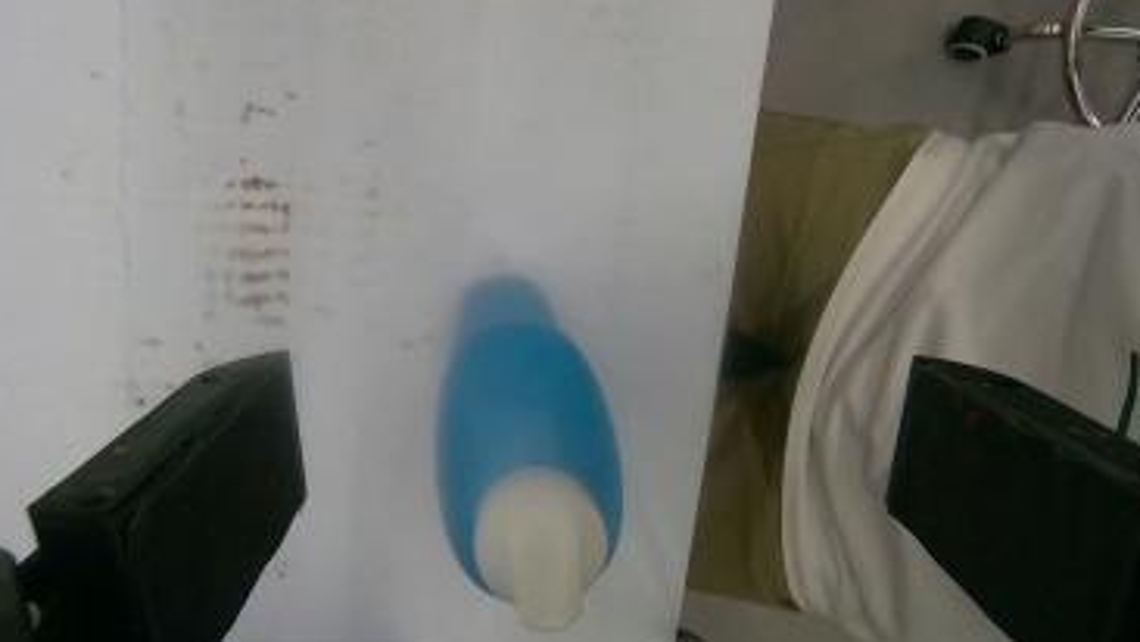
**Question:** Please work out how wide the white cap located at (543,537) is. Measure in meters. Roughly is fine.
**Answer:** About 0.03 meters

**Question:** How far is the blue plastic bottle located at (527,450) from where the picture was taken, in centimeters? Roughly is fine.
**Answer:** About 19 centimeters

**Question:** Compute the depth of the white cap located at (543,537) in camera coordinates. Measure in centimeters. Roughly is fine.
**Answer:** About 16 centimeters

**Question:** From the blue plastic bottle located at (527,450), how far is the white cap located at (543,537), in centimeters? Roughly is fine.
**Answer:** About 3 centimeters

